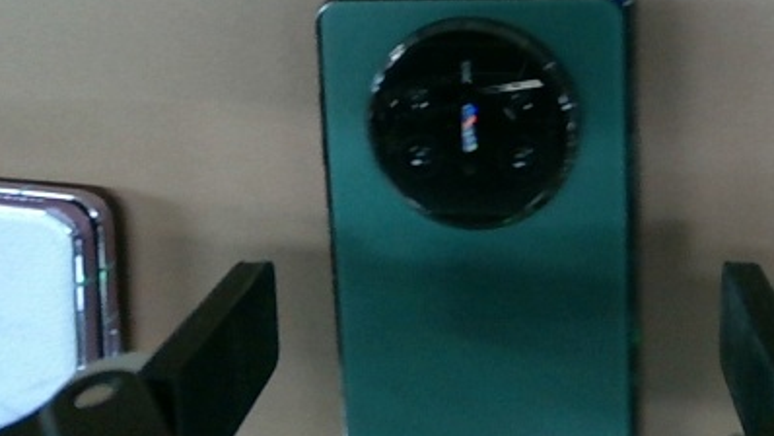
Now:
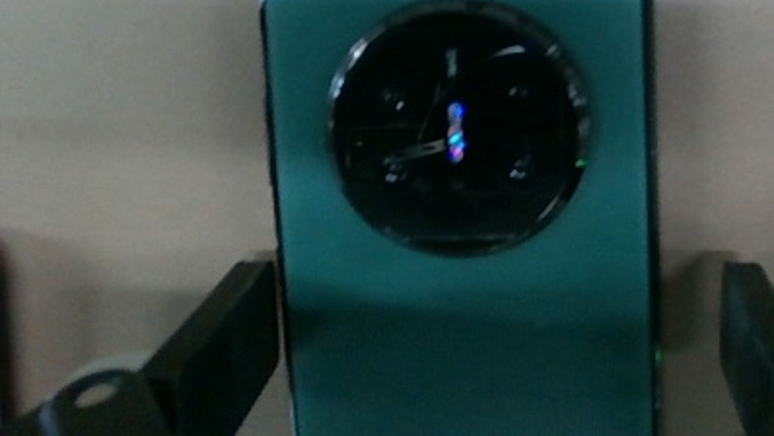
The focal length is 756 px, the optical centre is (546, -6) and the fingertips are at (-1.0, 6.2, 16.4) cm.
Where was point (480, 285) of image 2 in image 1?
[487, 252]
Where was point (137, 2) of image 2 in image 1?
[224, 12]
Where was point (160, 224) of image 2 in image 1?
[240, 190]
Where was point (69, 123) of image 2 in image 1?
[172, 106]
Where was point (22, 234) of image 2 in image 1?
[137, 192]
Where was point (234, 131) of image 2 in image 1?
[298, 118]
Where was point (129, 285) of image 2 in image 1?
[216, 237]
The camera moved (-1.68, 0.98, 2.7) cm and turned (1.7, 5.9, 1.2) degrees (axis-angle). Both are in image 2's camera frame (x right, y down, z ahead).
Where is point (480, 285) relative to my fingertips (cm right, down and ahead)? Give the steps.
In image 1: (487, 252)
Lens distortion: small
Without the rotation = (487, 252) rotated by (-1.7, -5.9, -1.2) degrees = (413, 283)
Disparity in x = 413 - 480 = -67 px
Pixels from centre = 413 - 546 = -133 px
Depth = (focal length · move right - pixels from centre · move ahead) / disparity = (756 · (-1.68) - (-133) · 2.7) / (-67) = (-1270.08 - (-359.1)) / (-67) = -910.98 / (-67) = 13.6 cm
Right of the camera = (x - centre x) · depth / focal length = (480 - 546) · 13.6 / 756 = -1.2 cm
Down from the camera = (y - centre y) · depth / focal length = (285 - (-6)) · 13.6 / 756 = 5.2 cm
From the fingertips = (right, down, depth) - fingertips = (-1.2, 5.2, 13.6) - (-1.0, 6.2, 16.4) = (-0.2, -1.0, -2.8) cm
Between the fingers? maybe
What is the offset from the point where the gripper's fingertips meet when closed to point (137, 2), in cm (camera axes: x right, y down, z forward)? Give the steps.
In image 1: (224, 12)
Lens distortion: small
Without the rotation = (224, 12) rotated by (-1.7, -5.9, -1.2) degrees = (128, 44)
Disparity in y = 44 - 2 = 42 px
Pixels from centre = 44 - (-6) = 50 px
Depth = (focal length · move down - pixels from centre · move ahead) / disparity = (756 · 0.98 - 50 · 2.7) / 42 = (740.88 - 135) / 42 = 605.88 / 42 = 14.4 cm
Right of the camera = (x - centre x) · depth / focal length = (137 - 546) · 14.4 / 756 = -7.8 cm
Down from the camera = (y - centre y) · depth / focal length = (2 - (-6)) · 14.4 / 756 = 0.2 cm
From the fingertips = (right, down, depth) - fingertips = (-7.8, 0.2, 14.4) - (-1.0, 6.2, 16.4) = (-6.8, -6.0, -2.0) cm
Between the fingers? no
